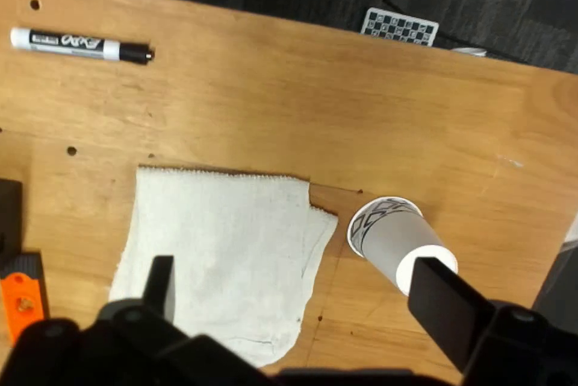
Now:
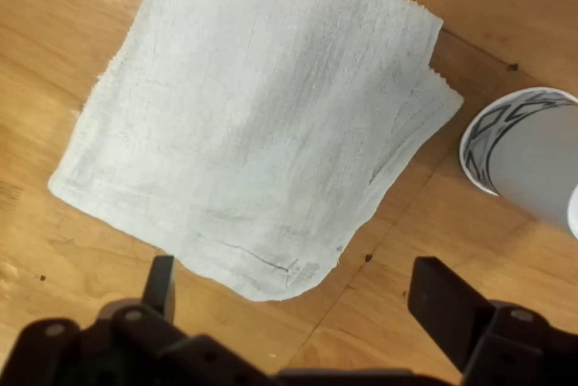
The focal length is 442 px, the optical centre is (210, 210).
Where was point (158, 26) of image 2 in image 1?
[145, 227]
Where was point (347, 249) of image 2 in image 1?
[304, 318]
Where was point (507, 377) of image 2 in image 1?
on the gripper
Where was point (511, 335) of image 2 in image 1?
on the gripper
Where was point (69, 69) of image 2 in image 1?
[96, 263]
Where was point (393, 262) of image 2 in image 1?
[336, 316]
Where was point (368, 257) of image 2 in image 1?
[319, 318]
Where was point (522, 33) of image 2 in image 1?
[356, 175]
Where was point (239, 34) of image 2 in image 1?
[195, 217]
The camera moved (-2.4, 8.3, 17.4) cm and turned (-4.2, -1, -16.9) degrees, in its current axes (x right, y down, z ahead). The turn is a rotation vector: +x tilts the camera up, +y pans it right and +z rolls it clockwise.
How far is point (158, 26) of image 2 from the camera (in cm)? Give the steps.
Same point in image 1: (145, 227)
Lens distortion: small
Without the rotation = (145, 227) rotated by (4.2, 1, 16.9) degrees = (155, 177)
Parallax in y = 177 - 26 = 151 px
Pixels from centre = 177 - 210 = -33 px
Depth = (focal length * move down - pixels from centre * move ahead) / parallax = (442 * 8.3 - (-33) * 17.4) / 151 = (3668.6 - (-574.2)) / 151 = 4242.8 / 151 = 28.1 cm
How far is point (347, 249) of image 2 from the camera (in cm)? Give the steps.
Same point in image 1: (304, 318)
Lens distortion: small
Without the rotation = (304, 318) rotated by (4.2, 1, 16.9) degrees = (280, 308)
Parallax in x = 280 - 347 = -67 px
Pixels from centre = 280 - 210 = 70 px
Depth = (focal length * move right - pixels from centre * move ahead) / parallax = (442 * (-2.4) - 70 * 17.4) / (-67) = (-1060.8 - 1218) / (-67) = -2278.8 / (-67) = 34.0 cm
